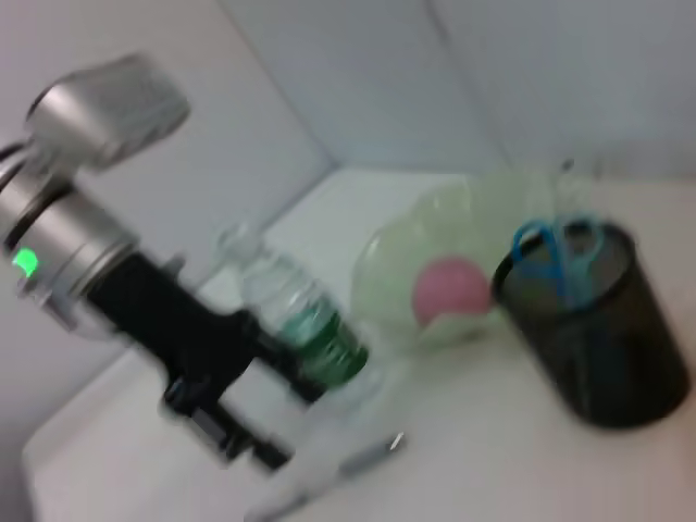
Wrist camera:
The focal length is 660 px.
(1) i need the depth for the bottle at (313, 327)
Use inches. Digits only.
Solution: 19.7
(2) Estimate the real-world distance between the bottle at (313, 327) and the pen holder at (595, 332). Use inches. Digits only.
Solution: 8.6
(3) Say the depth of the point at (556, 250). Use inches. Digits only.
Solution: 15.4
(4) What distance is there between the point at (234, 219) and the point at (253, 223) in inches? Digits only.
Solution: 1.2
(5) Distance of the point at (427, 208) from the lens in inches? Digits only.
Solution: 25.3
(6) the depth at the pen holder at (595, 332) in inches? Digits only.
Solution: 13.8
